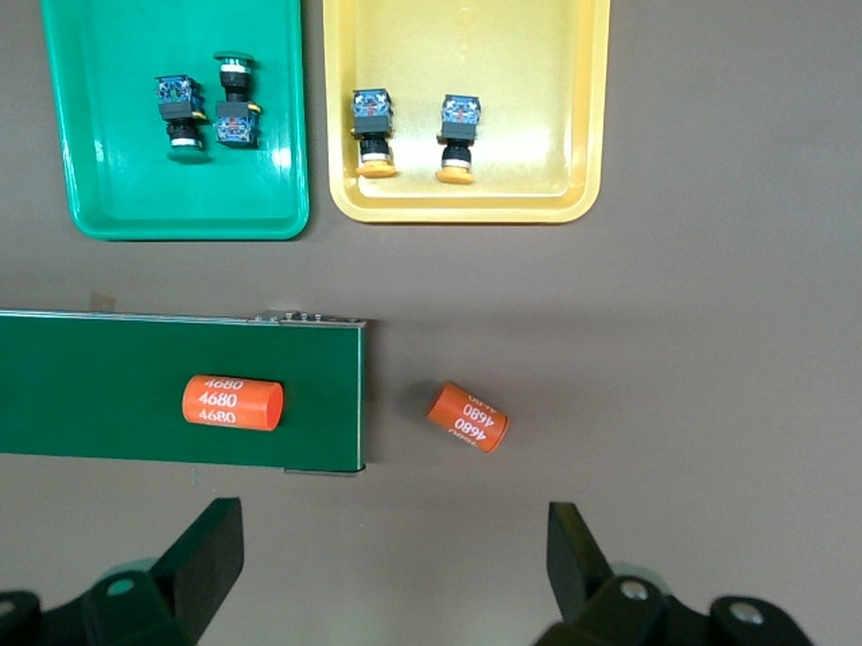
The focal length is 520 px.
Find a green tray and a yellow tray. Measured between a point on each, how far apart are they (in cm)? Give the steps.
Green tray: pixel (109, 46), depth: about 52.8 cm
Yellow tray: pixel (531, 59), depth: about 51.1 cm
Gap across the image: about 42.8 cm
Depth gap = 52.8 - 51.1 = 1.7 cm
Total distance = sqrt(gap across the image^2 + depth gap^2) = sqrt(42.8^2 + 1.7^2) = 42.8 cm
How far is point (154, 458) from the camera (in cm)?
53.7
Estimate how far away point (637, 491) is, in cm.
59.3
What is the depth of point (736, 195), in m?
0.526
